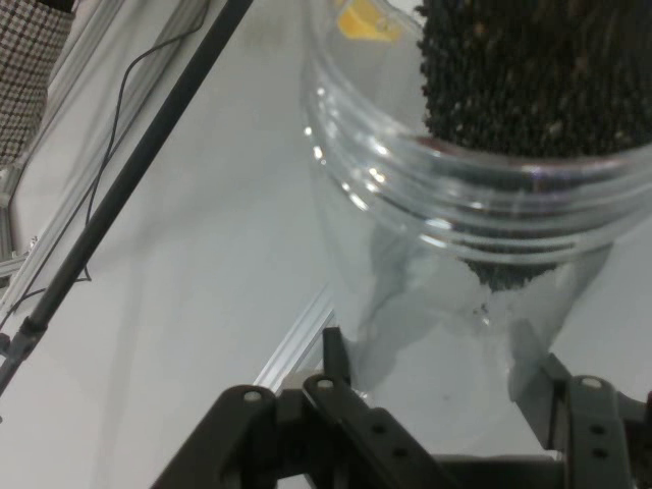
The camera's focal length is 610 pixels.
1. Is the spot at pixel 29,277 nearer to the camera than the spot at pixel 176,323, or the other way round?
the spot at pixel 176,323
2. Is the spot at pixel 155,315 nearer to the camera than the spot at pixel 245,337, or the other way round?
the spot at pixel 245,337
3. Is the spot at pixel 98,331 nearer to the camera than the spot at pixel 195,330, or the other way round?
the spot at pixel 195,330
4. what depth is the spot at pixel 193,300 at
129 cm
